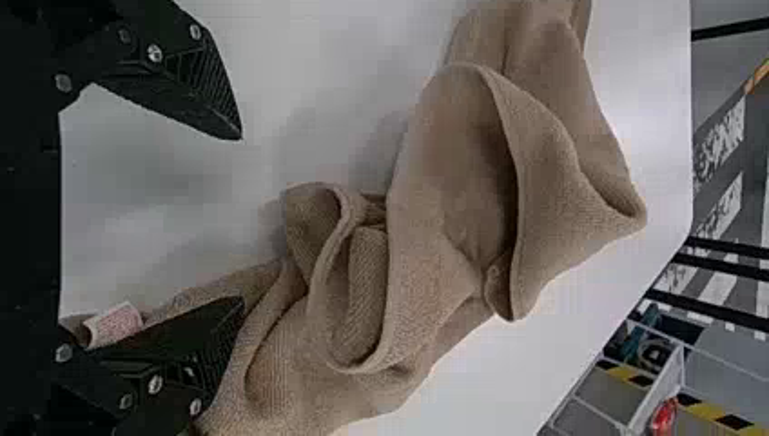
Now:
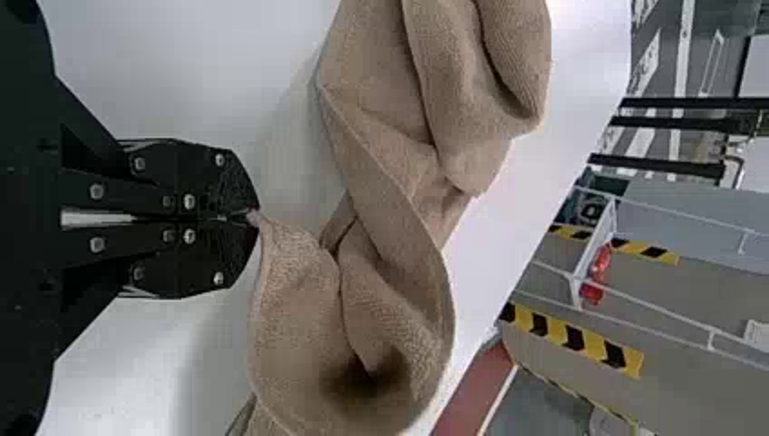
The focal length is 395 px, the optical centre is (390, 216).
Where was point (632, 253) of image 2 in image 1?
[704, 417]
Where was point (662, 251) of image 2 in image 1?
[745, 423]
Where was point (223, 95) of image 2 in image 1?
[240, 190]
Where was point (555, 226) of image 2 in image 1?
[609, 363]
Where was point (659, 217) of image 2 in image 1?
[741, 379]
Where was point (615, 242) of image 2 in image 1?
[683, 398]
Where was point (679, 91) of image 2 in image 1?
[765, 241]
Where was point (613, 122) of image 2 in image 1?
[684, 260]
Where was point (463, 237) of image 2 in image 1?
[477, 367]
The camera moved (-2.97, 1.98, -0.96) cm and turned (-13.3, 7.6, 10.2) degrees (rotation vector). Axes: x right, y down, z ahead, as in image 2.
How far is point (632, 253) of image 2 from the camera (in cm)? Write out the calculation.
Same point in image 1: (704, 417)
Lens distortion: small
Without the rotation = (704, 417) rotated by (13.3, -7.6, -10.2) degrees = (628, 256)
Disparity in x = 628 - 632 = -4 px, too small to triangulate
Estimated depth ≈ 219.9 cm
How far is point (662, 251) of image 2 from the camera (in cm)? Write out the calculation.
Same point in image 1: (745, 423)
Lens distortion: small
Without the rotation = (745, 423) rotated by (13.3, -7.6, -10.2) degrees = (659, 254)
Disparity in x = 659 - 662 = -3 px, too small to triangulate
Estimated depth ≈ 213.2 cm
